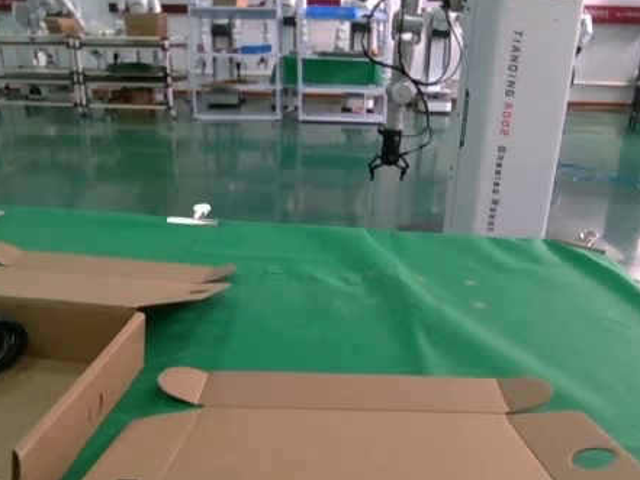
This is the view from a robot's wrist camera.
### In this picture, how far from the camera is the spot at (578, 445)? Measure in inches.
14.3 inches from the camera.

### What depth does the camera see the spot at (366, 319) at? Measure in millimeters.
The depth is 547 millimeters.

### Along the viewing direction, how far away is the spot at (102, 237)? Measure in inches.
Estimated at 29.3 inches.

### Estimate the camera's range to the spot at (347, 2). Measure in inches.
Roughly 221.0 inches from the viewpoint.

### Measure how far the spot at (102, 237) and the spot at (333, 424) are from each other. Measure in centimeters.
That's roughly 48.0 centimeters.

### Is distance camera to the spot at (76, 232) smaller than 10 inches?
No.

